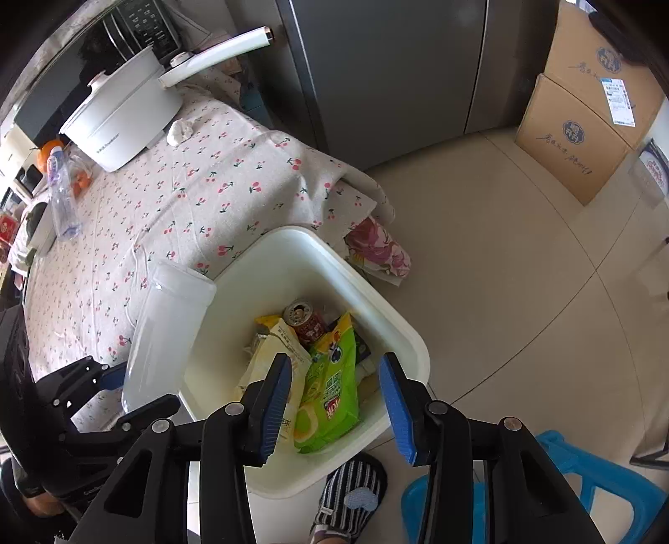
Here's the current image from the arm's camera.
Distance of the drink can located at (301,315) from the lens, in m? A rough figure will do.
0.39 metres.
Given the white bin located at (380,315) and the striped slipper located at (351,498), return the one farther from the camera.
The striped slipper.
Tell me the distance between the camera and the dark fridge located at (376,75). Give it in m. A rough figure will do.
0.33 metres.
Could you estimate how far pixel (434,331) is from the camera, in m? A rough figure will do.
0.47 metres.
